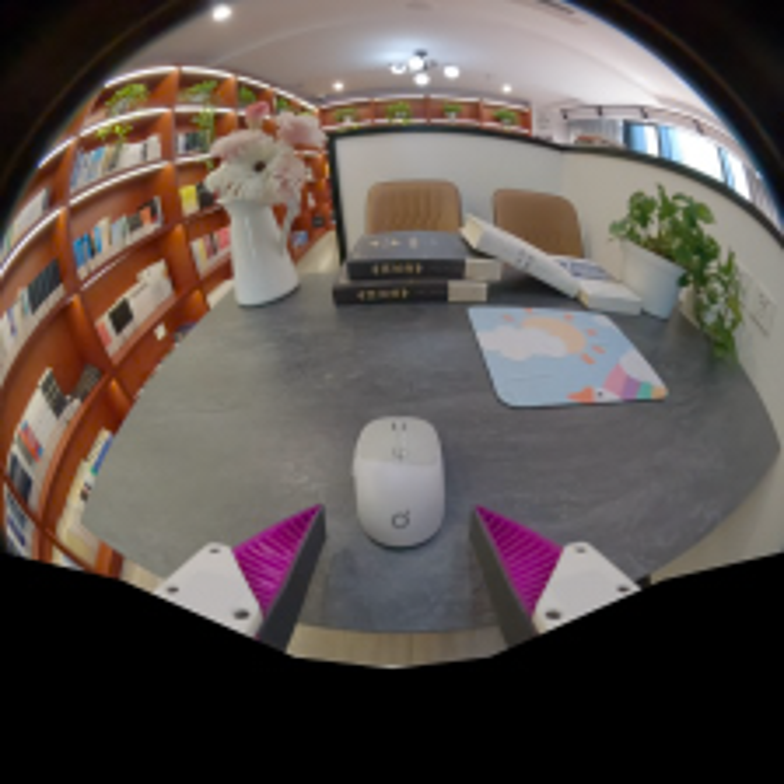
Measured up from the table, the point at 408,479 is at 3.7 centimeters.
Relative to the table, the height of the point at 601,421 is 0.0 centimeters.
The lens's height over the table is 20.7 centimeters.
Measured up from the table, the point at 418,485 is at 3.5 centimeters.
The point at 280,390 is 0.0 centimeters above the table.
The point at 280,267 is 5.1 centimeters above the table.
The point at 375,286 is 2.9 centimeters above the table.
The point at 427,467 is 3.6 centimeters above the table.
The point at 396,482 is 3.7 centimeters above the table.
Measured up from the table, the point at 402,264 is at 5.4 centimeters.
